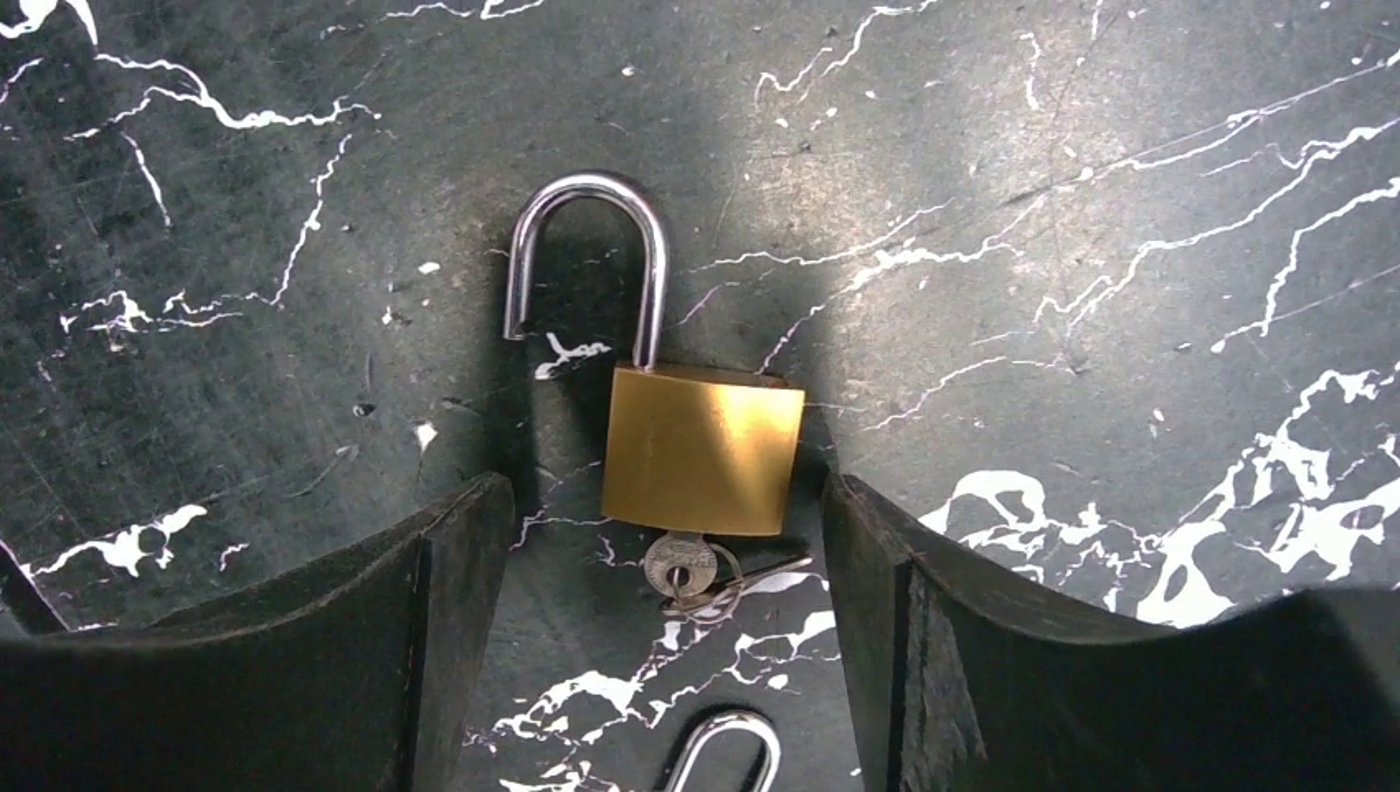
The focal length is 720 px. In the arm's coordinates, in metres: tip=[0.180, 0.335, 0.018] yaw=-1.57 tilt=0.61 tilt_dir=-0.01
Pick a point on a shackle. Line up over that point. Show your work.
Shackle: at (580, 185)
Spot straight below the gripper: (663, 487)
Gap right in the image ≈ -0.015 m
Gap up in the image ≈ 0.060 m
Image right, in the arm's axes = (cos(yaw), sin(yaw)) = (cos(-1.57), sin(-1.57)) = (0.001, -1.000)
Image up, in the arm's axes = (-sin(yaw), cos(yaw)) = (1.000, 0.001)
Move = gap right × image right + gap up × image up = -0.015 × (0.001, -1.000) + 0.060 × (1.000, 0.001) = (0.060, 0.015) m
New position = tip + move = (0.180, 0.335) + (0.060, 0.015) = (0.240, 0.350) m
Length of the move = √(0.060² + 0.015²) = 0.062 m
Already lined up (within 0.02 m)? 0.062 ≥ 0.02, so no
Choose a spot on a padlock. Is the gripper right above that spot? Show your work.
Padlock: at (702, 421)
Spot straight below the gripper: (663, 487)
Gap right in the image ≈ 0.008 m
Gap up in the image ≈ 0.016 m
Image right, in the arm's axes = (cos(yaw), sin(yaw)) = (cos(-1.57), sin(-1.57)) = (0.001, -1.000)
Image up, in the arm's axes = (-sin(yaw), cos(yaw)) = (1.000, 0.001)
Move = gap right × image right + gap up × image up = 0.008 × (0.001, -1.000) + 0.016 × (1.000, 0.001) = (0.016, -0.008) m
New position = tip + move = (0.180, 0.335) + (0.016, -0.008) = (0.196, 0.327) m
Length of the move = √(0.016² + (-0.008)²) = 0.018 m
Lined up (within 0.02 m)? 0.018 < 0.02, so yes
